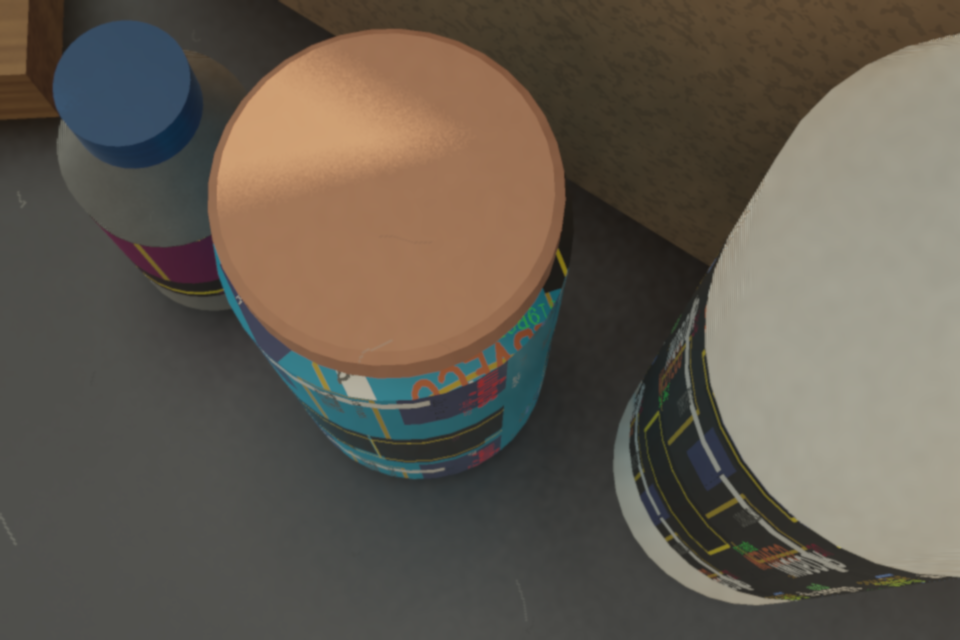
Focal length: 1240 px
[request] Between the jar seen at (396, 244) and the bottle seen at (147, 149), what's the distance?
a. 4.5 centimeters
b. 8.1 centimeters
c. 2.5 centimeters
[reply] b
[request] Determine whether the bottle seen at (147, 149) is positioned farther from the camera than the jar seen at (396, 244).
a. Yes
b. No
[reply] a
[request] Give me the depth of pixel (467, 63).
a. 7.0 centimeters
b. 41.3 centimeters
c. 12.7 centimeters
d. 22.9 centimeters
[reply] d
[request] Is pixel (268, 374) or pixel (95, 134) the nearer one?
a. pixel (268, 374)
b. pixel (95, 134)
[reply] b
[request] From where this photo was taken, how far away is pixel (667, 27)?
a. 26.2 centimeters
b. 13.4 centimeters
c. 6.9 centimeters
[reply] a
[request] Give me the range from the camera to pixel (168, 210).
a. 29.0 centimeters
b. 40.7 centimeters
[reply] a
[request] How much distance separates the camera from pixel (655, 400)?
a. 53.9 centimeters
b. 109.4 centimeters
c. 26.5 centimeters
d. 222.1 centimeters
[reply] c
